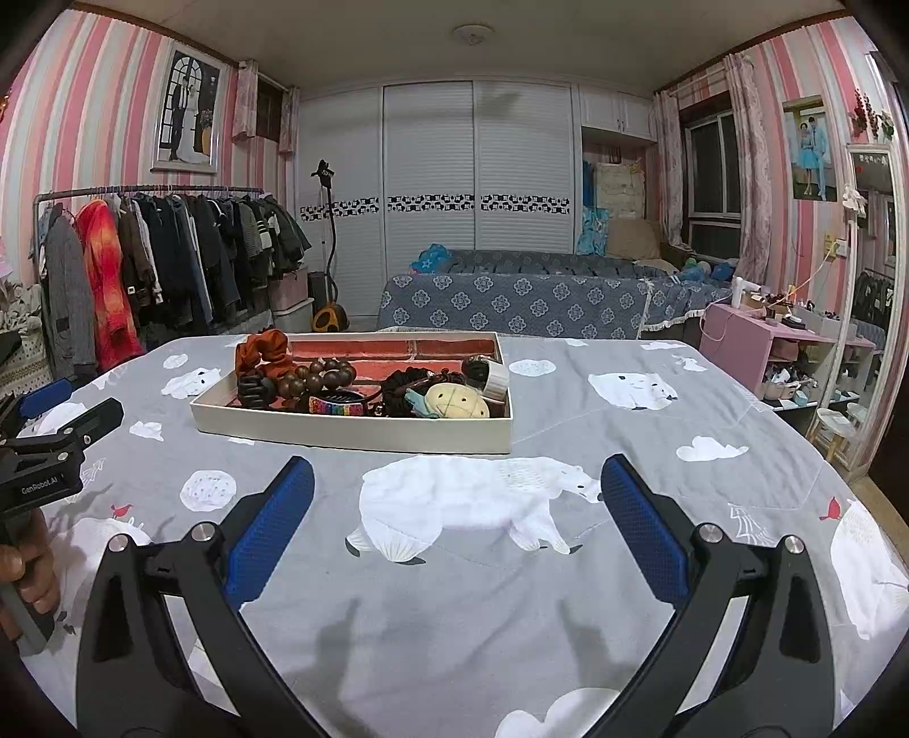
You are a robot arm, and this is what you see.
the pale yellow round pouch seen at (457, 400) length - 53 mm.
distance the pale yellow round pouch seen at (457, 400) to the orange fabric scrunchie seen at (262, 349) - 249 mm.
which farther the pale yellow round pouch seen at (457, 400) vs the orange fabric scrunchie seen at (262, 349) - The orange fabric scrunchie.
